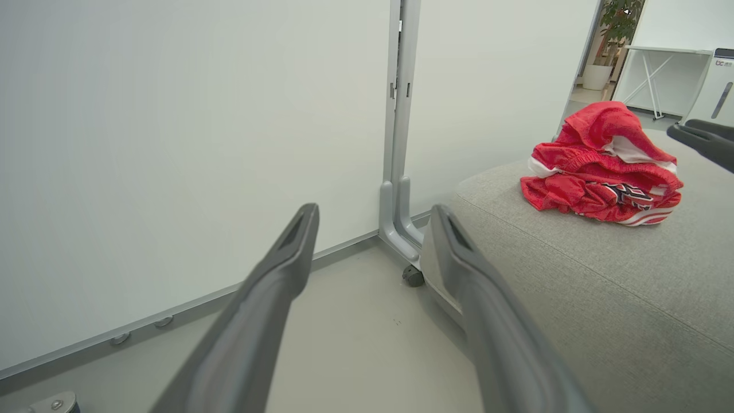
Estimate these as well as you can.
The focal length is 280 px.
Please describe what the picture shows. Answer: The picture shows gripper fingers in front of white partition panels, with crumpled red and white fabric resting on a grey upholstered surface to the right.
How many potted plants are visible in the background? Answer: One potted plant.
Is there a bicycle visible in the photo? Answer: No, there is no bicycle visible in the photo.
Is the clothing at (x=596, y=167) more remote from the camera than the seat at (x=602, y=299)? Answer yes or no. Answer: Yes.
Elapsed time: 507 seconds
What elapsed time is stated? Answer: 507 seconds.
